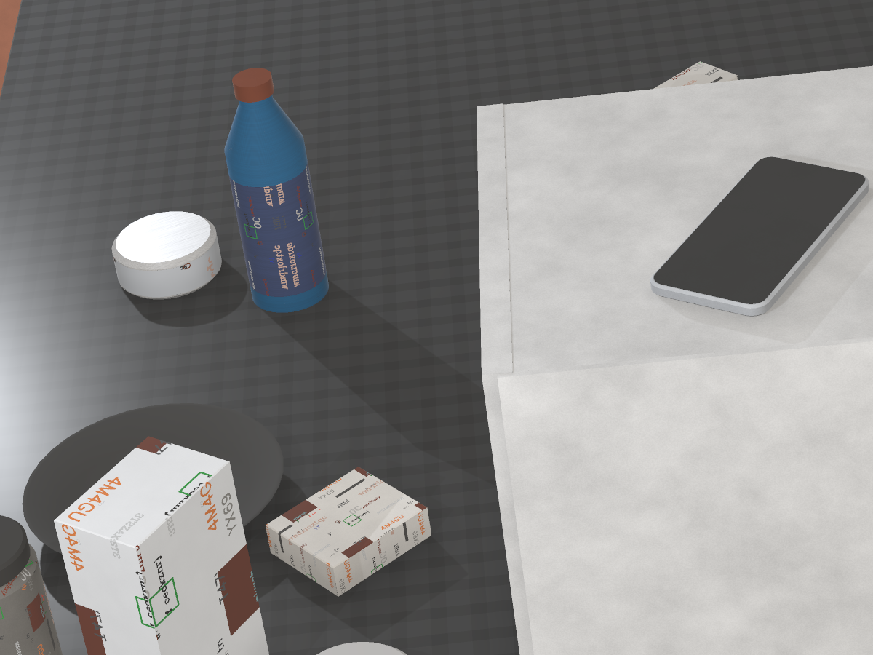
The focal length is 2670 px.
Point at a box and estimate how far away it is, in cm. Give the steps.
Pixel: (348, 530)
Edge pixels: (293, 566), (404, 493)
Size in the image = sqrt((404 - 293)^2 + (566 - 493)^2) = 133 px
Actual size: about 9.2 cm
Distance = focal length * actual size / size in the image = 2670 * 9.2 / 133 = 184.7 cm
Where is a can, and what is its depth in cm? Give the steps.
Pixel: (166, 255)
Edge pixels: (115, 265), (218, 245)
Size in the image = sqrt((218 - 115)^2 + (265 - 245)^2) = 105 px
Actual size: about 8.3 cm
Distance = focal length * actual size / size in the image = 2670 * 8.3 / 105 = 211.1 cm
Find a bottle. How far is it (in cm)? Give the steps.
Pixel: (273, 199)
Edge pixels: (249, 68), (295, 311)
Size in the image = sqrt((295 - 249)^2 + (311 - 68)^2) = 247 px
Actual size: about 19.9 cm
Distance = focal length * actual size / size in the image = 2670 * 19.9 / 247 = 215.1 cm
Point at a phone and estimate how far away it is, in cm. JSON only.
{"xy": [760, 236], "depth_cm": 153.9}
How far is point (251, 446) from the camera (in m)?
1.921
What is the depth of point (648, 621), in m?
1.565
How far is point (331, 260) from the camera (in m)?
2.149
